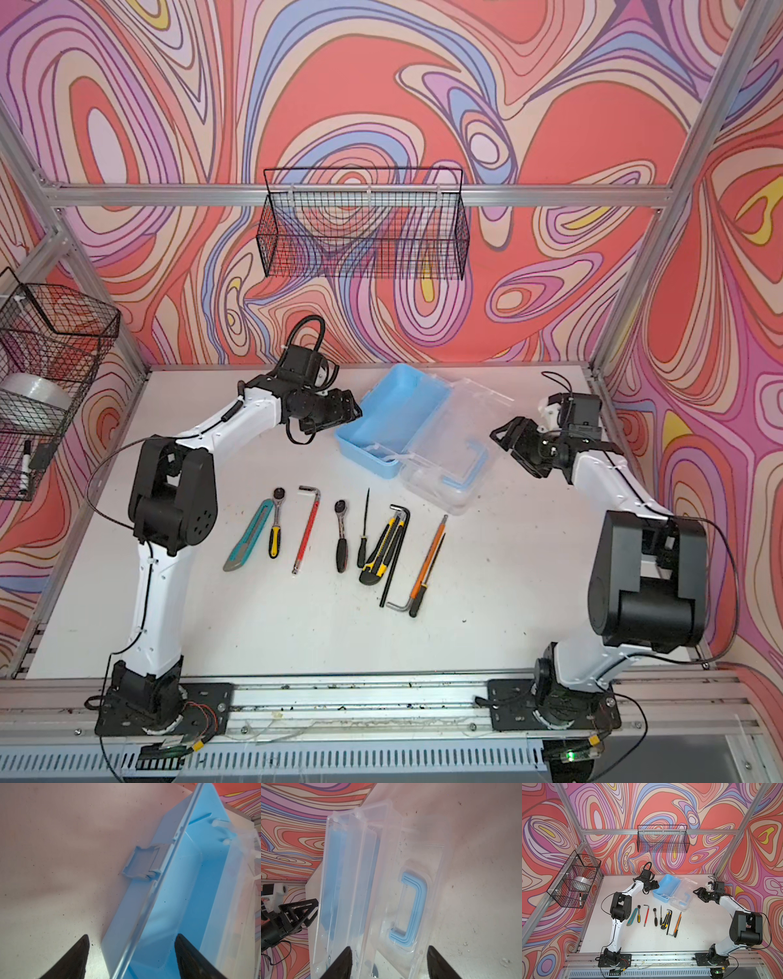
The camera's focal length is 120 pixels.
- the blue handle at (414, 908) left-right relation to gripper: Right.
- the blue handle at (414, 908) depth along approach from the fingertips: 4.3 inches.
